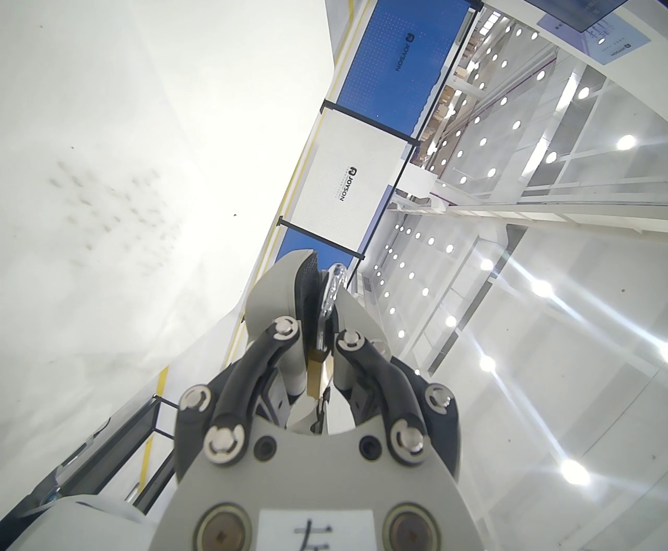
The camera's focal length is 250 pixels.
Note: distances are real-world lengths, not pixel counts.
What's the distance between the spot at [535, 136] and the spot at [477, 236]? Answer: 3840mm
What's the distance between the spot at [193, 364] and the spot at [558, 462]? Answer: 8009mm
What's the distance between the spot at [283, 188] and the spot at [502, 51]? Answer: 16032mm
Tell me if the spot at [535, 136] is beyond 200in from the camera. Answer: yep
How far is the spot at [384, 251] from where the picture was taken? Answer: 12501mm
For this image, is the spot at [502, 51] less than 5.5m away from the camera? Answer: nope
